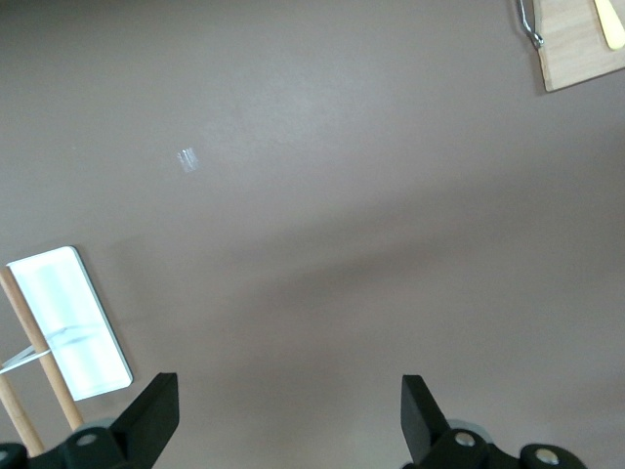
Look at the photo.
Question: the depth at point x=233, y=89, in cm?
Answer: 52.5 cm

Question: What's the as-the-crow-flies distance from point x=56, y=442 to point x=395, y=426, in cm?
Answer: 57.2 cm

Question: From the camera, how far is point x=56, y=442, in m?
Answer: 0.633 m

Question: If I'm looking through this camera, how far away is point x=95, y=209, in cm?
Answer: 55.6 cm

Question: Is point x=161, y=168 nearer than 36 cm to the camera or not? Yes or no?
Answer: No

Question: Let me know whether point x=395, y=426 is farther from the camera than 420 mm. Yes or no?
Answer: Yes

